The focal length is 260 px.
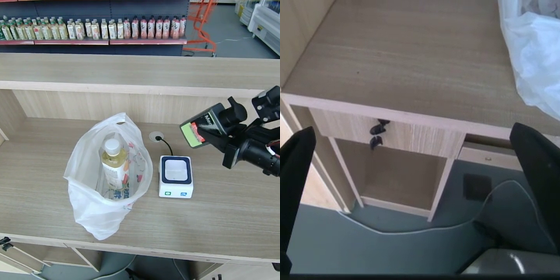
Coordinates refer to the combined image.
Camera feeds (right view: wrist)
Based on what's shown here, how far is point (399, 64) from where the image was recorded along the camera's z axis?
460mm

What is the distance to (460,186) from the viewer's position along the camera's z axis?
3.649ft

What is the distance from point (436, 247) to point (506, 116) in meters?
0.727

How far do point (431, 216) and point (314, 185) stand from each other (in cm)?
45.3

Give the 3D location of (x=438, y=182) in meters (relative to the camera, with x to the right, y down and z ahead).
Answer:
(0.052, 0.126, 0.759)

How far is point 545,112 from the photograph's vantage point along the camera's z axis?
0.407 metres

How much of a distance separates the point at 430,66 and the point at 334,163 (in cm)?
41.8

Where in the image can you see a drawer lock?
(376, 134)

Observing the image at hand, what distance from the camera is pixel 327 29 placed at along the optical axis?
0.495 metres

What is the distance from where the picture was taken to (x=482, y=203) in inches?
42.66

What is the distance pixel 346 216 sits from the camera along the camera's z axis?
3.310ft

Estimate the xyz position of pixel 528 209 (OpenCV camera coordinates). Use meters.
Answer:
(0.437, 0.284, 1.085)

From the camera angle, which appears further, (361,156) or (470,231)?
(470,231)

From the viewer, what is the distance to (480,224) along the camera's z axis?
40.90 inches

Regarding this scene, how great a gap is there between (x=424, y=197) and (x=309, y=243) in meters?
0.489

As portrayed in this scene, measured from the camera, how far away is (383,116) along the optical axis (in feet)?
1.381

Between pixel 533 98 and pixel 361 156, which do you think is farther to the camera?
pixel 361 156

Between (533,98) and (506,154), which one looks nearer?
(533,98)
